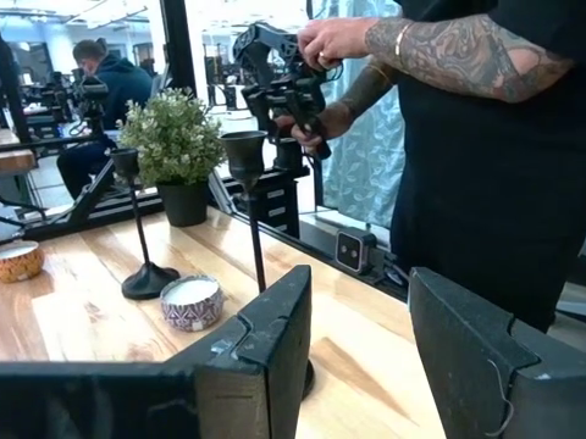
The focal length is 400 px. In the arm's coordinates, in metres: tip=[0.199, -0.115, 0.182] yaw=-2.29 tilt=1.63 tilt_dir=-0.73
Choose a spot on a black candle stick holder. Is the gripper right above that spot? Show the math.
Black candle stick holder: at (145, 282)
Going straight down, the gripper lands: below the picture
Offset right in the picture ≈ -0.242 m
Offset up in the picture ≈ 0.342 m
Picture right, in the arm's axes = (cos(yaw), sin(yaw)) = (cos(-2.29), sin(-2.29)) = (-0.659, -0.752)
Picture up, in the arm's axes = (-sin(yaw), cos(yaw)) = (0.752, -0.659)
Move = offset right × picture right + offset up × picture up = -0.242 × (-0.659, -0.752) + 0.342 × (0.752, -0.659) = (0.417, -0.043) m
New position = tip + move = (0.199, -0.115) + (0.417, -0.043) = (0.616, -0.158) m
Length of the move = √(0.417² + (-0.043)²) = 0.419 m
Lined up (within 0.02 m)? 0.419 ≥ 0.02, so no
